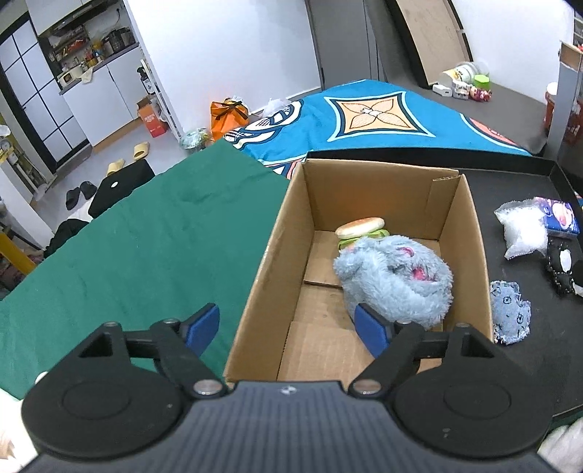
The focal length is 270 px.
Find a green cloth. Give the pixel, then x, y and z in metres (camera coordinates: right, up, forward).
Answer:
[146, 237], at (-0.216, 0.009, 0.377)

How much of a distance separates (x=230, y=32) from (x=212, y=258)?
126.7cm

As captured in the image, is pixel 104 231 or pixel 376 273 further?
pixel 104 231

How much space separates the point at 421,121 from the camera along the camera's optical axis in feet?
1.319

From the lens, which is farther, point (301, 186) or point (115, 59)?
point (115, 59)

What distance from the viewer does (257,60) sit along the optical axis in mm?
1178

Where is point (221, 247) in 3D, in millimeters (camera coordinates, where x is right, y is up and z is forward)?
(-81, -6, 330)

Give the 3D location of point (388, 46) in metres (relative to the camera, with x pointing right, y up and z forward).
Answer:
(0.262, 0.505, 0.525)

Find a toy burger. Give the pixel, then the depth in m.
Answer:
[360, 229], 0.222 m

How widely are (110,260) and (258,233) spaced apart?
0.818 feet

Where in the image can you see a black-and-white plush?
(563, 269)

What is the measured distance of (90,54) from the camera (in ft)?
4.924

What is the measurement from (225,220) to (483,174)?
36.5cm

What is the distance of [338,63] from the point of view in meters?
1.229

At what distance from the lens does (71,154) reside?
212.1 centimetres

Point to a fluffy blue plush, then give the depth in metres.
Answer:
(396,279), 0.177 metres

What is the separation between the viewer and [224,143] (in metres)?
0.493

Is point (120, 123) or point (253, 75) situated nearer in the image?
point (253, 75)

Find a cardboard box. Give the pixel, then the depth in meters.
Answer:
(288,232), 0.207 meters

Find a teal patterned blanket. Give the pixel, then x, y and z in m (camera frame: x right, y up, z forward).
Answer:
(364, 116), at (0.143, 0.232, 0.445)

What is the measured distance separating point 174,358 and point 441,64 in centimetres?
85.9

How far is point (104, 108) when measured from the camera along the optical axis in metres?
1.729

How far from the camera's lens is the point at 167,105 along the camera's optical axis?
118.2cm
